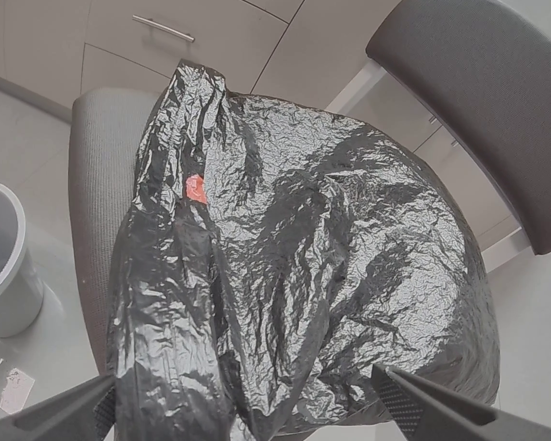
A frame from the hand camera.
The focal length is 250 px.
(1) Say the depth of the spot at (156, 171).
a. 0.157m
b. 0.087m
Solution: a
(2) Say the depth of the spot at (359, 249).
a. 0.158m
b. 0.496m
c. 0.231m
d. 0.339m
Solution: a
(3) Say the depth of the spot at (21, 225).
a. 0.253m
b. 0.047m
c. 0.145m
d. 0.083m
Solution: a
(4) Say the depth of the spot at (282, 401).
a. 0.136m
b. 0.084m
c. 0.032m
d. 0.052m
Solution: b
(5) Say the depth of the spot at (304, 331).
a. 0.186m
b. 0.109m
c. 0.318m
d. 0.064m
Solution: b
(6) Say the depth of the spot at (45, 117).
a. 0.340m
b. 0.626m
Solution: b
